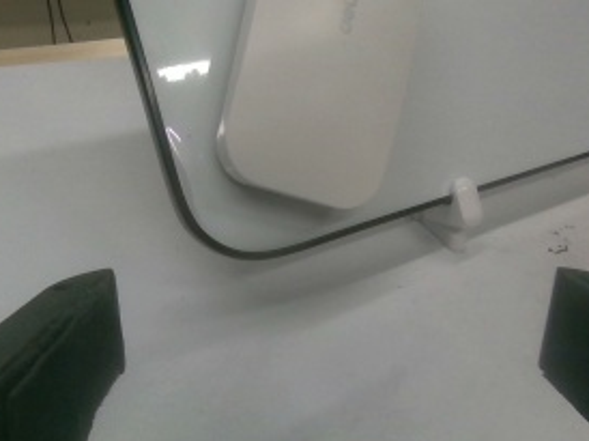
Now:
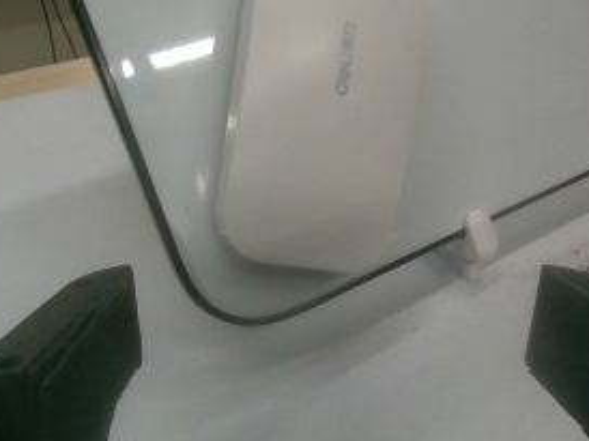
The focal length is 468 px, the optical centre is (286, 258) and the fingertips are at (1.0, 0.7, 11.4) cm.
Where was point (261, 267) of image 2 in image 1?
[258, 199]
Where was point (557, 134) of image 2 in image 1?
[541, 118]
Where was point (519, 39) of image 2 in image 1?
[509, 27]
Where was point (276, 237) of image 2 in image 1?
[275, 162]
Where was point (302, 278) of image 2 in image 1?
[296, 216]
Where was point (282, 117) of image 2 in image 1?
[288, 50]
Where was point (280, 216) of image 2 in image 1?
[281, 142]
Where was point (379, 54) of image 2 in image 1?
[381, 6]
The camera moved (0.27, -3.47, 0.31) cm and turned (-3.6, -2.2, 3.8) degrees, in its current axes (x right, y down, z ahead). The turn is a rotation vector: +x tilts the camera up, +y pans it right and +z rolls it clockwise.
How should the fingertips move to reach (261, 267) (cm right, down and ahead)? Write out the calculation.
In image 1: (258, 199)
Lens distortion: small
Without the rotation = (258, 199) rotated by (3.6, 2.2, -3.8) degrees = (271, 170)
Disparity in y = 170 − 267 = -97 px
Pixels from centre = 170 − 258 = -88 px
Depth = (focal length × move down − pixels from centre × move ahead) ÷ disparity = (468 × (-3.47) − (-88) × 0.31) ÷ (-97) = (-1623.96 − (-27.28)) ÷ (-97) = -1596.68 ÷ (-97) = 16.5 cm
Right of the camera = (x − centre x) × depth ÷ focal length = (261 − 286) × 16.5 ÷ 468 = -0.9 cm
Down from the camera = (y − centre y) × depth ÷ focal length = (267 − 258) × 16.5 ÷ 468 = 0.3 cm
From the fingertips = (right, down, depth) − fingertips = (-0.9, 0.3, 16.5) − (1.0, 0.7, 11.4) = (-1.9, -0.4, 5.1) cm
Between the fingers? no
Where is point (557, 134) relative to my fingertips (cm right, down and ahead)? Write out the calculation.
In image 1: (541, 118)
Lens distortion: small
Without the rotation = (541, 118) rotated by (3.6, 2.2, -3.8) degrees = (560, 64)
Disparity in y = 64 − 134 = -70 px
Pixels from centre = 64 − 258 = -194 px
Depth = (focal length × move down − pixels from centre × move ahead) ÷ disparity = (468 × (-3.47) − (-194) × 0.31) ÷ (-70) = (-1623.96 − (-60.14)) ÷ (-70) = -1563.82 ÷ (-70) = 22.3 cm
Right of the camera ≈ 13.1 cm
Down from the camera ≈ -6.0 cm
From the fingertips = (right, down, depth) − fingertips = (13.1, -6.0, 22.3) − (1.0, 0.7, 11.4) = (12.1, -6.7, 10.9) cm
Between the fingers? no
